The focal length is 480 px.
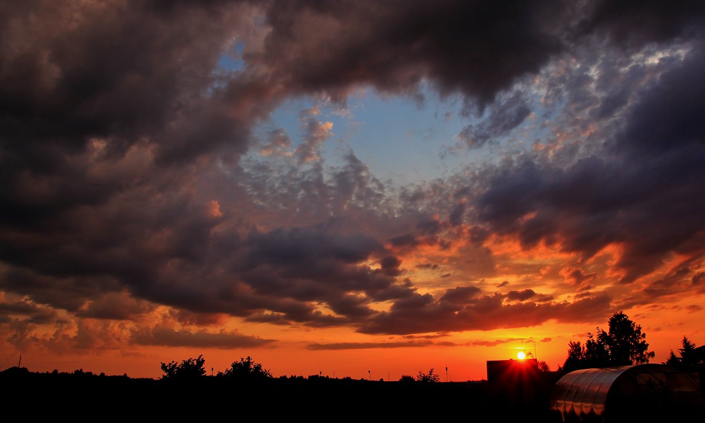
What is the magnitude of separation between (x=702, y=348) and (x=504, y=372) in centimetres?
2046

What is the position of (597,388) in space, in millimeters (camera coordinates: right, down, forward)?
(16457, 11865, 32531)

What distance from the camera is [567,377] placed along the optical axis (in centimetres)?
3900

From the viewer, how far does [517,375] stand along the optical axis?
186 feet

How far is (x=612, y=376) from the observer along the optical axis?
1258 inches

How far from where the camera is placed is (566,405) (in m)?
36.0

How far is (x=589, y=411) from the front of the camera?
108 ft

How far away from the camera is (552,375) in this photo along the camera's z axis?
55.7 metres

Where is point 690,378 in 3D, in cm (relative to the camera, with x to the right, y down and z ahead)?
(2185, 1080, 3139)

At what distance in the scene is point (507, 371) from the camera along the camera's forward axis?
58688 mm

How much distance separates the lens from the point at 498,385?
5684 centimetres

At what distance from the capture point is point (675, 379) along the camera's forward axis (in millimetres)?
30984

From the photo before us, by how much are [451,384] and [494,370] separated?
5.67 m

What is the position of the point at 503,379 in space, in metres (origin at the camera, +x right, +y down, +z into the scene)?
(17.97, 20.03, 57.81)
